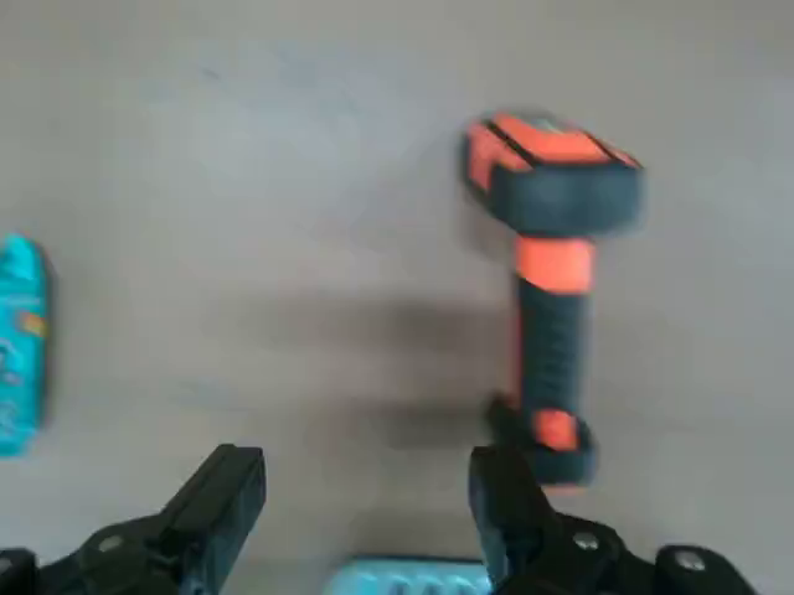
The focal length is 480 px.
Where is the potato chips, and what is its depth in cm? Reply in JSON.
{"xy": [20, 347], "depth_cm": 27.0}
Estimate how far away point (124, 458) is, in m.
0.30
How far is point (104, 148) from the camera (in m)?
0.27
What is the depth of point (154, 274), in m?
0.28
